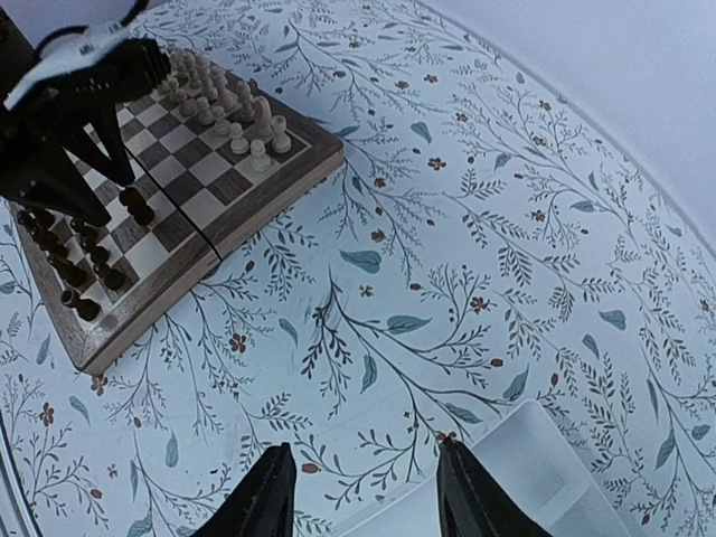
<question>In the image from the wrist camera, what shift lines the gripper up on the pale chessmen seen at (x=239, y=144)?</question>
<answer>Left by 10.4cm, then up by 5.1cm.</answer>
<question>Figure out the distance from the fingertips to the dark pawn seen at (x=87, y=308).</question>
<answer>Around 24.7cm.</answer>
<question>how far ahead of the gripper tips is the pale chessmen seen at (x=239, y=144) along its axis</question>
<answer>Around 26.2cm.</answer>
